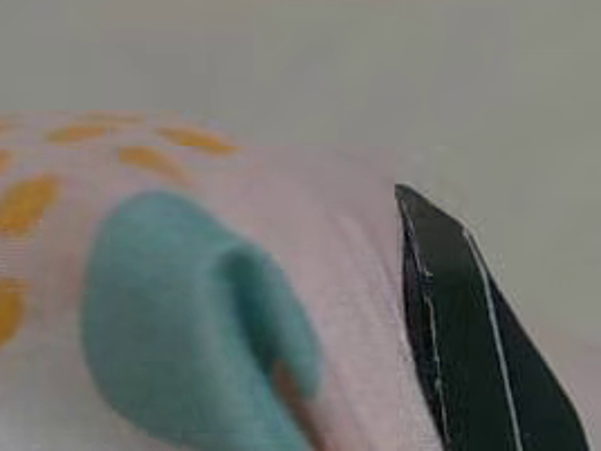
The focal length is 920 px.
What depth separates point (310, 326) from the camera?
0.232 feet

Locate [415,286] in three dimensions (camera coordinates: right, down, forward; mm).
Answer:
(10, 5, 79)

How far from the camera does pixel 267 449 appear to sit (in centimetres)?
6.6

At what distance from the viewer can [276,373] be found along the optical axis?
0.07m

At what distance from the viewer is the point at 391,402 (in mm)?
69

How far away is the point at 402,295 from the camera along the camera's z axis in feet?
0.26

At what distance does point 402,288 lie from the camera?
78 millimetres

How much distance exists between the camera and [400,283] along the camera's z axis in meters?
0.08

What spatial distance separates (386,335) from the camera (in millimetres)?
73

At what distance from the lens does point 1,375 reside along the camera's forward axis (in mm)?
68
